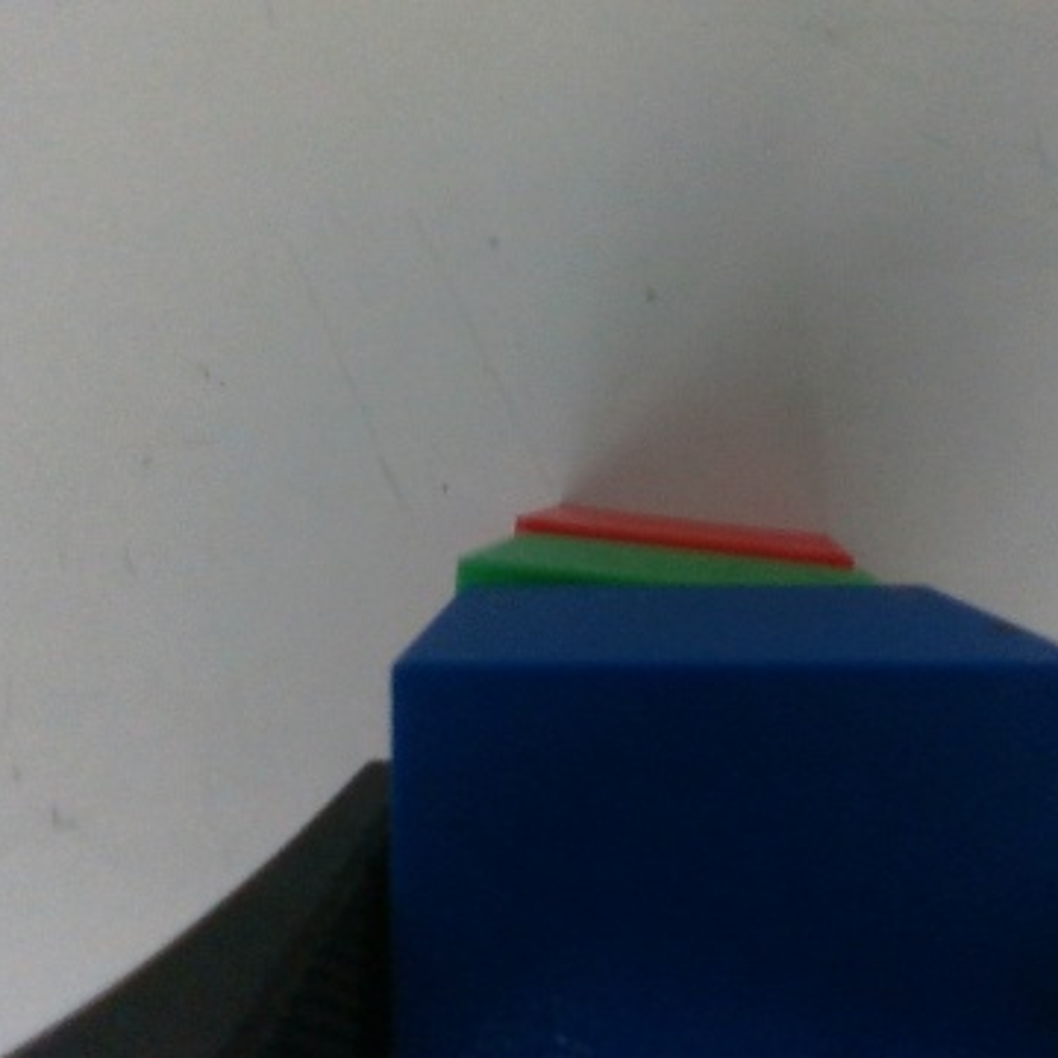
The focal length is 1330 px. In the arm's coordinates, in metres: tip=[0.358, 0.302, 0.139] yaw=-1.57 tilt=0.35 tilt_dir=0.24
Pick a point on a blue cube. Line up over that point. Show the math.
Blue cube: at (747, 824)
Where the gripper would land: (718, 880)
Gap right in the picture ~ 0.003 m
Gap up in the picture ~ 0.009 m
Picture right, in the arm's axes = (cos(yaw), sin(yaw)) = (cos(-1.57), sin(-1.57)) = (0.001, -1.000)
Picture up, in the arm's axes = (-sin(yaw), cos(yaw)) = (1.000, 0.001)
Move = gap right * picture right + gap up * picture up = 0.003 * (0.001, -1.000) + 0.009 * (1.000, 0.001) = (0.009, -0.003) m
New position = tip + move = (0.358, 0.302) + (0.009, -0.003) = (0.367, 0.299) m
Distance to move = sqrt(0.009**2 + (-0.003)**2) = 0.009 m
Lined up before the move (within 0.02 m)? 0.009 < 0.02, so yes
